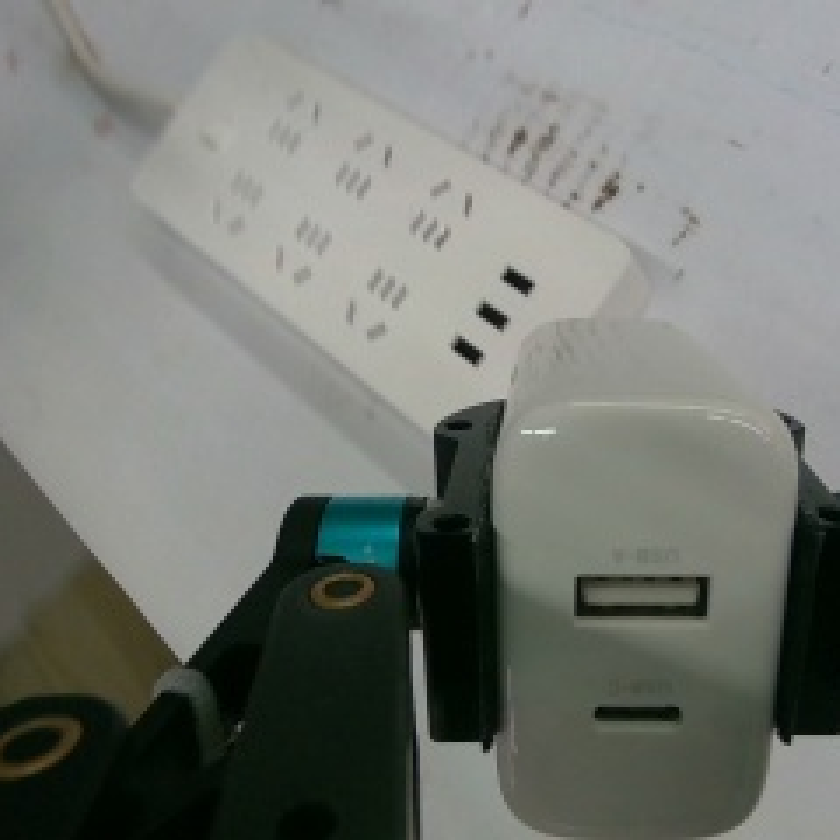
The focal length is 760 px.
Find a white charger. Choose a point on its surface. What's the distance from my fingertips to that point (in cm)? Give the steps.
Where the fingertips would meet: at (591, 463), depth ≈ 11.2 cm
White charger: at (649, 463), depth ≈ 7.5 cm
Forward = object depth − fingertip depth = 7.5 − 11.2 = -3.7 cm
Right of the fingertips ≈ 0.3 cm
Down from the fingertips ≈ -0.2 cm
Total distance = √(forward² + right² + down²) = √((-3.7)² + 0.3² + (-0.2)²) = 3.7 cm
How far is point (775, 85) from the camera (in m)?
0.263
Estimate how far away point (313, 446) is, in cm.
29.2
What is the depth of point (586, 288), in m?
0.237
